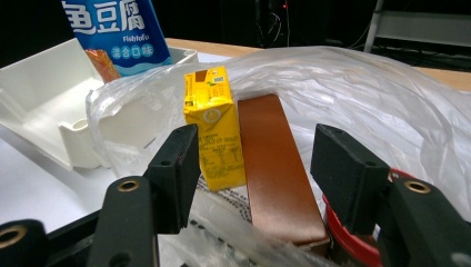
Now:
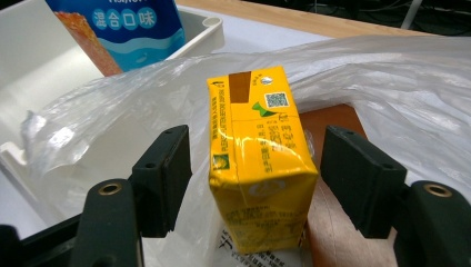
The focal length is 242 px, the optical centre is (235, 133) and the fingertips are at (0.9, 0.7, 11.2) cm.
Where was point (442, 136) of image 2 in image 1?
[330, 108]
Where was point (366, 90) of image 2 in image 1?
[280, 83]
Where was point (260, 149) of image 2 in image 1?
[208, 97]
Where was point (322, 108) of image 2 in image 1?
[259, 96]
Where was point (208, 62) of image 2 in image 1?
[185, 68]
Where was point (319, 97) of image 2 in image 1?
[253, 88]
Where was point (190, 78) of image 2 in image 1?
[175, 78]
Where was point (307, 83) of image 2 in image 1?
[244, 80]
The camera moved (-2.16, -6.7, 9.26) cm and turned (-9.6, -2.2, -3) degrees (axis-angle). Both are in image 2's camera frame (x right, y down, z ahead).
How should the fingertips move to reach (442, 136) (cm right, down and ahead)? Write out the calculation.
Match in image 1: (330, 108)
Lens distortion: small
With the camera's turn undone = (330, 108) rotated by (9.6, 2.2, 3) degrees = (346, 71)
Parallax in x = 346 - 442 = -96 px
Pixels from centre = 346 - 235 = 111 px
Depth = (focal length * move right - pixels from centre * move ahead) / parallax = (242 * (-2.16) - 111 * 9.26) / (-96) = (-522.72 - 1027.86) / (-96) = -1550.58 / (-96) = 16.2 cm
Right of the camera ~ 14.1 cm
Down from the camera ~ 0.2 cm
Offset = (right, down, depth) - fingertips = (14.1, 0.2, 16.2) - (0.9, 0.7, 11.2) = (13.2, -0.5, 5.0) cm
Would closing now pinch that exact spot? no
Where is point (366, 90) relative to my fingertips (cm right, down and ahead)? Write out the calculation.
Match in image 1: (280, 83)
Lens distortion: small
With the camera's turn undone = (280, 83) rotated by (9.6, 2.2, 3) degrees = (296, 41)
Parallax in x = 296 - 366 = -70 px
Pixels from centre = 296 - 235 = 61 px
Depth = (focal length * move right - pixels from centre * move ahead) / parallax = (242 * (-2.16) - 61 * 9.26) / (-70) = (-522.72 - 564.86) / (-70) = -1087.58 / (-70) = 15.5 cm
Right of the camera = (x - centre x) * depth / focal length = (366 - 235) * 15.5 / 242 = 8.4 cm
Down from the camera = (y - centre y) * depth / focal length = (90 - 133) * 15.5 / 242 = -2.8 cm
Offset = (right, down, depth) - fingertips = (8.4, -2.8, 15.5) - (0.9, 0.7, 11.2) = (7.5, -3.5, 4.3) cm
Would closing now pinch that exact spot? no
